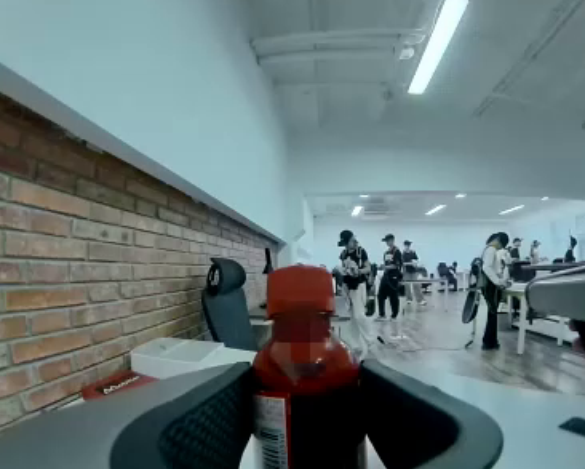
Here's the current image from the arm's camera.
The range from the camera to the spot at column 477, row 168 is 2.87 meters.
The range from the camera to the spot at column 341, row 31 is 1.41 meters.
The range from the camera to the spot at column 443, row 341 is 2.74 meters.
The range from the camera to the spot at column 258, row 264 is 2.21 meters.
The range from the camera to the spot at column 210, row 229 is 1.30 meters.
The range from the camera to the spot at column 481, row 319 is 3.37 meters.
